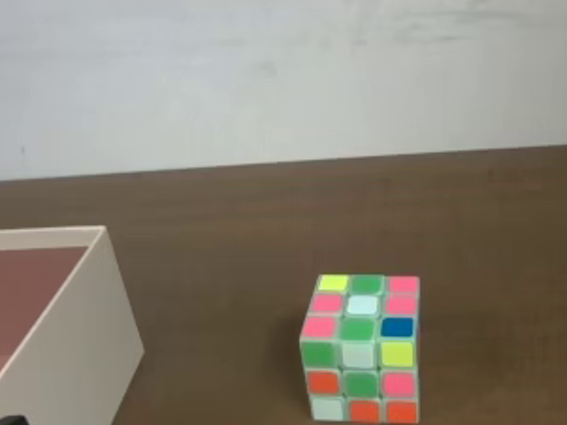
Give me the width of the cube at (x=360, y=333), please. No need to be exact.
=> approximately 56 mm
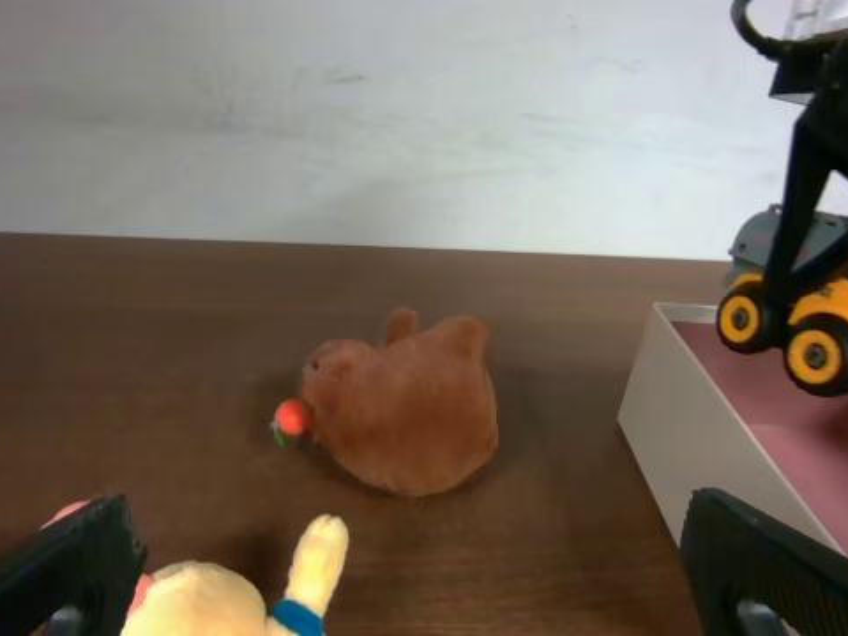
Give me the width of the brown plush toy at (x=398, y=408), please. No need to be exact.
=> approximately 110 mm
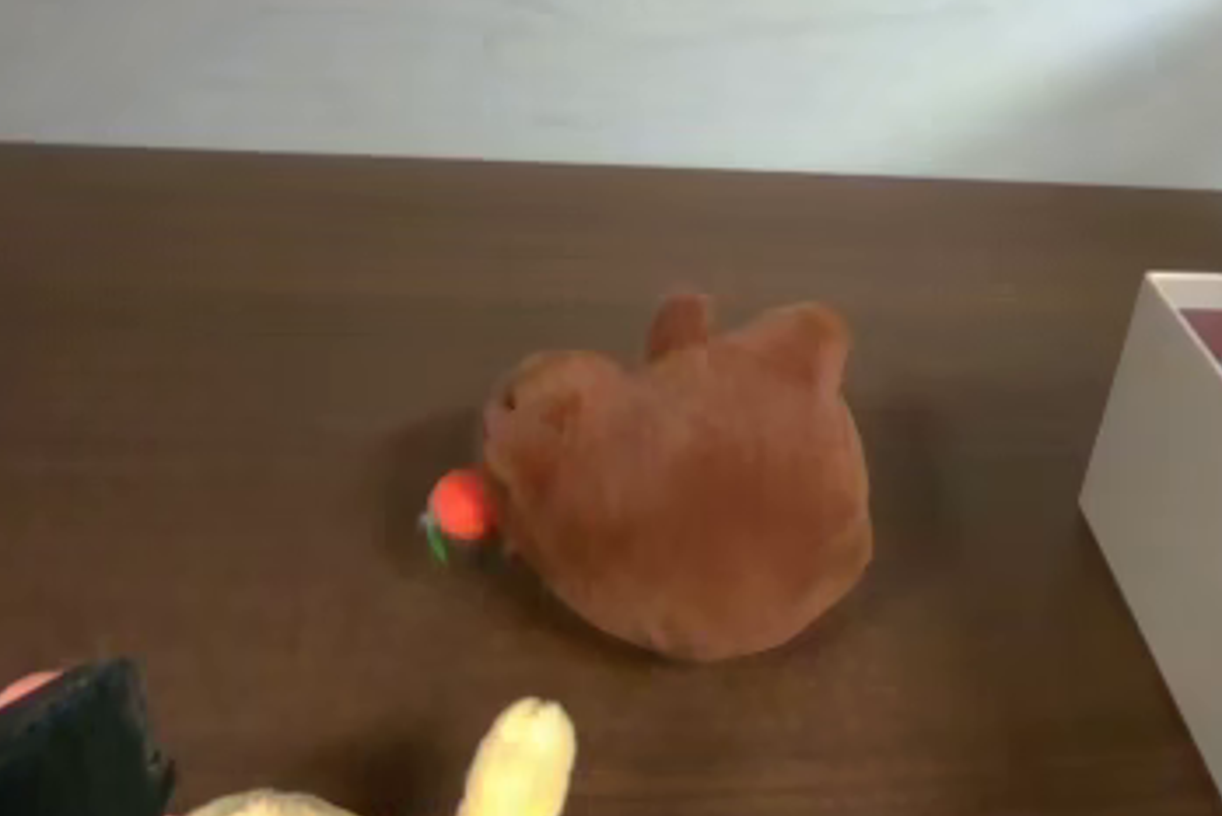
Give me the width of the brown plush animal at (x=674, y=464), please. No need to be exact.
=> approximately 97 mm
